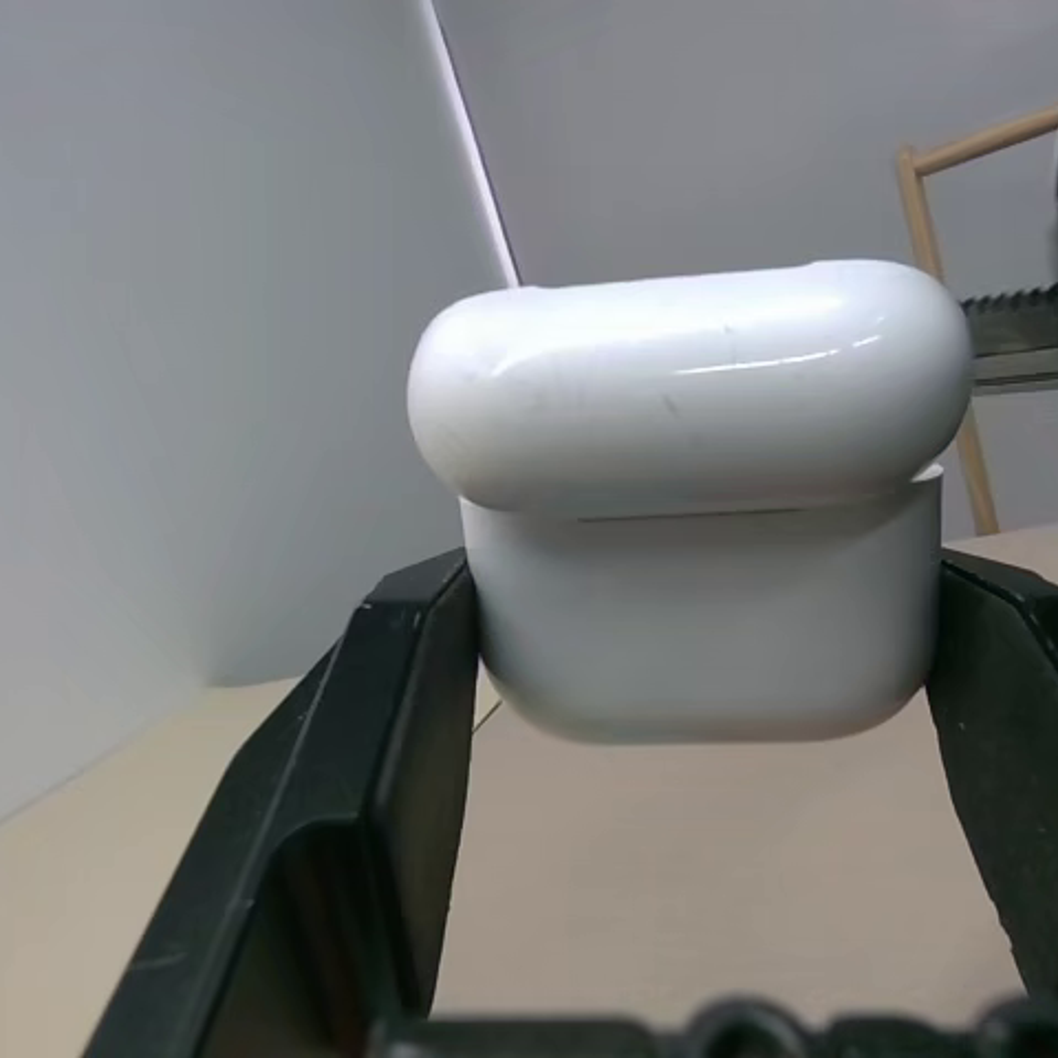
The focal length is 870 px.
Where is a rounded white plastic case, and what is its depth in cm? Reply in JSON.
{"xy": [693, 474], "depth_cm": 7.2}
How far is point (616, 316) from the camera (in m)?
0.073
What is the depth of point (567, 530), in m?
0.083
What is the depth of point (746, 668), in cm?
8.5
